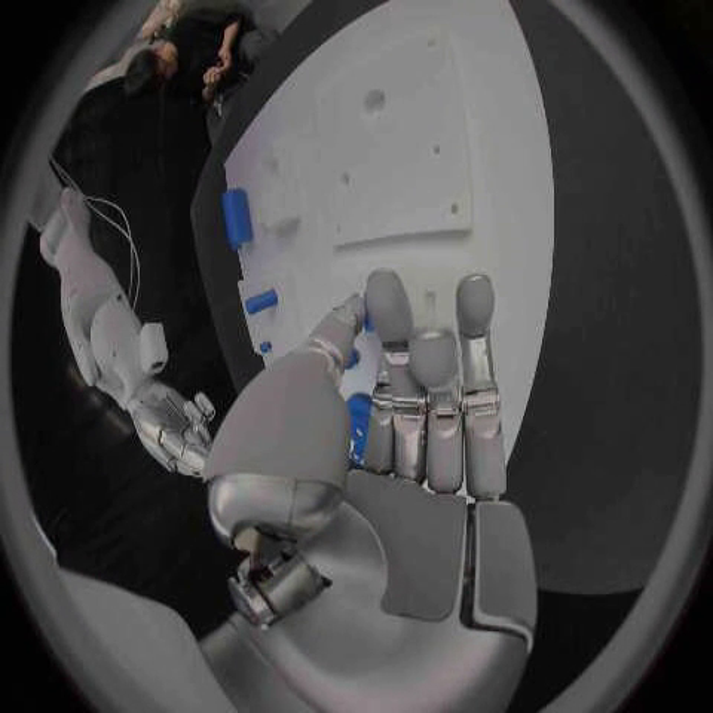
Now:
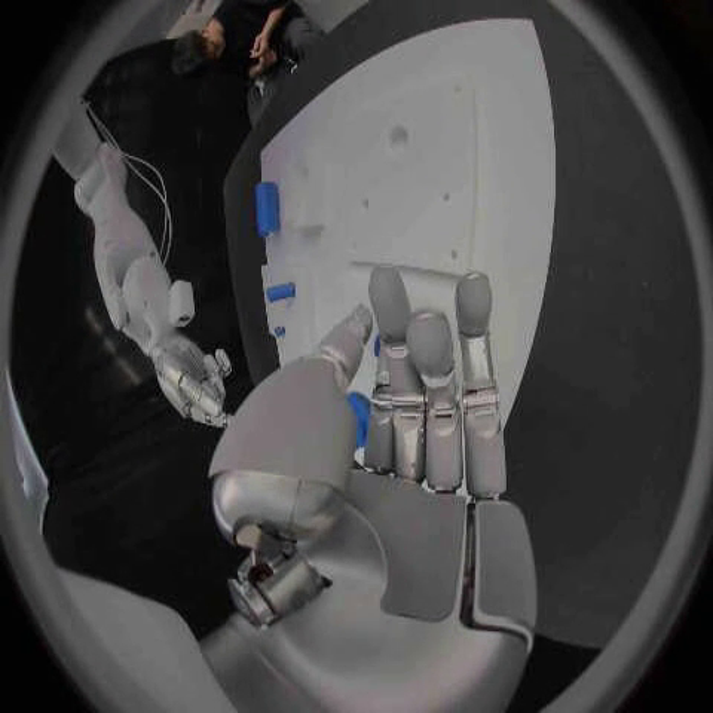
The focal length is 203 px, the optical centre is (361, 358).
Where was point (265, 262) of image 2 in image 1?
[241, 277]
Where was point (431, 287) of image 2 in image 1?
[431, 252]
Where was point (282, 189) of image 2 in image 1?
[251, 191]
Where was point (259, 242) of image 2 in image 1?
[232, 259]
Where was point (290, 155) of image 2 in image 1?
[256, 155]
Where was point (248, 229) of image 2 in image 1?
[220, 248]
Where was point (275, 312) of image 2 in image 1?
[258, 328]
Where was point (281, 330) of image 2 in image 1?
[267, 346]
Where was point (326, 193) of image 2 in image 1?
[299, 182]
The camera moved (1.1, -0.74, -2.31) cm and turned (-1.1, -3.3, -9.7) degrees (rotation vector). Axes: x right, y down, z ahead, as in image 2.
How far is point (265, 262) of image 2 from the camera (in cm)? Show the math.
Match in image 1: (241, 277)
Lens distortion: too large to triangulate
Estimated depth ≈ 33.2 cm
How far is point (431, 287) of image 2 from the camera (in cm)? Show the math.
Match in image 1: (431, 252)
Lens distortion: too large to triangulate
Estimated depth ≈ 14.5 cm
